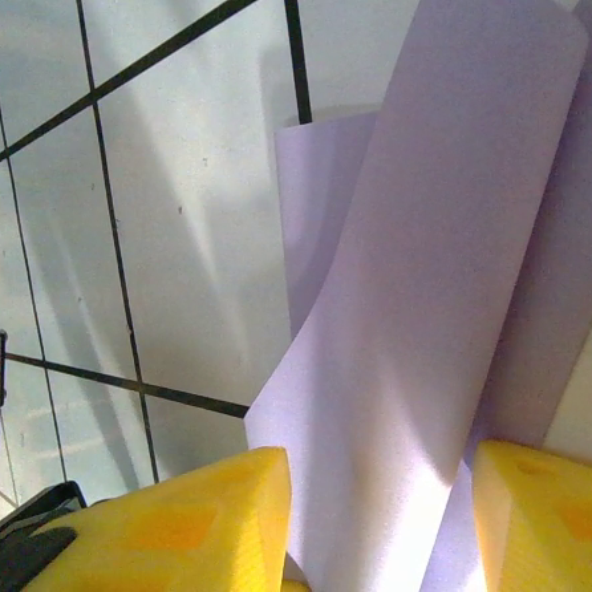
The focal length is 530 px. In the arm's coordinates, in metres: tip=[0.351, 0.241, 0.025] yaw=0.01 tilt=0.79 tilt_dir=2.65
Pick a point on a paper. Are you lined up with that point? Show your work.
Paper: at (372, 396)
Spot straight below the gripper: (396, 462)
Offset right in the picture ≈ -0.005 m
Offset up in the picture ≈ 0.011 m
Picture right, in the arm's axes = (cos(yaw), sin(yaw)) = (cos(0.01), sin(0.01)) = (1.000, 0.010)
Picture up, in the arm's axes = (-sin(yaw), cos(yaw)) = (-0.010, 1.000)
Move = offset right * picture right + offset up * picture up = -0.005 * (1.000, 0.010) + 0.011 * (-0.010, 1.000) = (-0.005, 0.011) m
Goal = tip + move = (0.351, 0.241) + (-0.005, 0.011) = (0.346, 0.252) m
Distance to move = sqrt((-0.005)^2 + 0.011^2) = 0.012 m
Lined up (within 0.02 m)? 0.012 < 0.02, so yes
